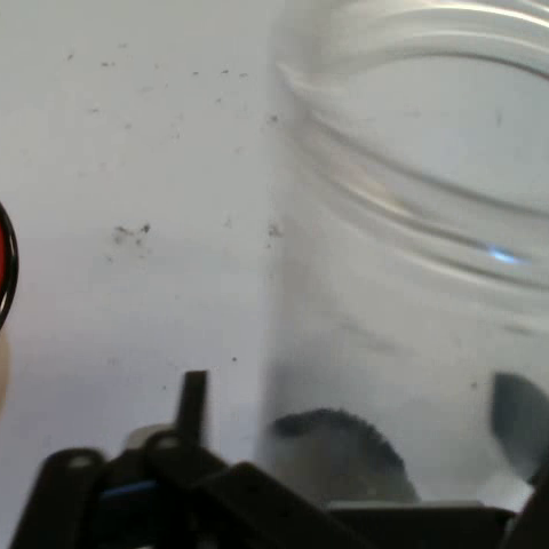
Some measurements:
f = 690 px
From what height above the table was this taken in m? 0.23m.
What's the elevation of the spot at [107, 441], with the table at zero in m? 0.00m.
